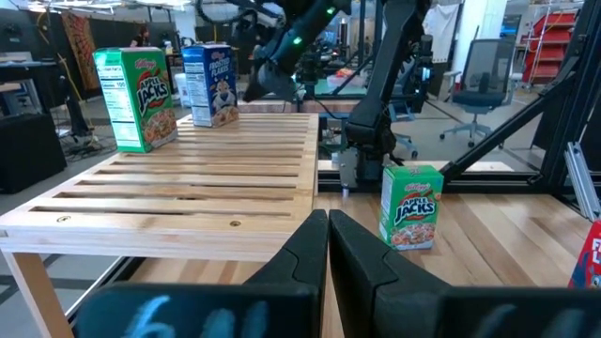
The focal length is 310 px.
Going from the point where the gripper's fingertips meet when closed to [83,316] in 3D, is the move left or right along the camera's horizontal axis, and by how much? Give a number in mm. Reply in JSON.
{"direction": "left", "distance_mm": 36}

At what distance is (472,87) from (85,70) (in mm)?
5345

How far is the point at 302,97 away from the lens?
169.2 centimetres

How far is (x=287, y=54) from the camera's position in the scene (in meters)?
0.44

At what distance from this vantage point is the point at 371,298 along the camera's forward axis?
6.2 centimetres

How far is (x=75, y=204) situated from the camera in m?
0.26

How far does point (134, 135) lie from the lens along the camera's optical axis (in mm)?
371

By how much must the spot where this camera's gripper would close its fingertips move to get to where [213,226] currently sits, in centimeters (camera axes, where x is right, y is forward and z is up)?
(-7.7, 11.8, -2.2)

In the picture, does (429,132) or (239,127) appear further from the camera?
(429,132)

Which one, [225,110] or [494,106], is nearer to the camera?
[225,110]

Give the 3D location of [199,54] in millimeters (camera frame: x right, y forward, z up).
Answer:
(-150, 439, 169)

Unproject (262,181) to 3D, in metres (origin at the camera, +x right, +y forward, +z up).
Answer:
(-0.039, 0.299, -0.010)

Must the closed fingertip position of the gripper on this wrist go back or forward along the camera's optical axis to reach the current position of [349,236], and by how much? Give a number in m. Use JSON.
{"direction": "back", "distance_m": 0.028}

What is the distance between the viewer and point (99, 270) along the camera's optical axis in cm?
169.4

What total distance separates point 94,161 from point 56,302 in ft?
11.58

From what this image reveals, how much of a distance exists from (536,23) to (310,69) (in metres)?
5.51

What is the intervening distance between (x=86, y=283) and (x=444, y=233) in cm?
183.2

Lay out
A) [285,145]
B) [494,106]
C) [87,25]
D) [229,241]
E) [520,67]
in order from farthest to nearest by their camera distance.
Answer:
[520,67], [87,25], [494,106], [285,145], [229,241]

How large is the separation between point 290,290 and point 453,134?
4206 mm

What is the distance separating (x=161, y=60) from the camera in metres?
0.40

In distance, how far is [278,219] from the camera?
236mm

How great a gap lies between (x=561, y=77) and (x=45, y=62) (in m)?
4.50

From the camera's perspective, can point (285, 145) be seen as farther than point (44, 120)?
No

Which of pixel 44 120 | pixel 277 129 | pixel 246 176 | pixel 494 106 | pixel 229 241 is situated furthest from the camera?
pixel 494 106

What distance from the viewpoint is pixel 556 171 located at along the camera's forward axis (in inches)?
23.47

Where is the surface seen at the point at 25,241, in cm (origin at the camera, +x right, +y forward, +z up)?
(-22.0, 23.9, -5.6)

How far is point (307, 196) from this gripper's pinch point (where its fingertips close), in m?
0.16
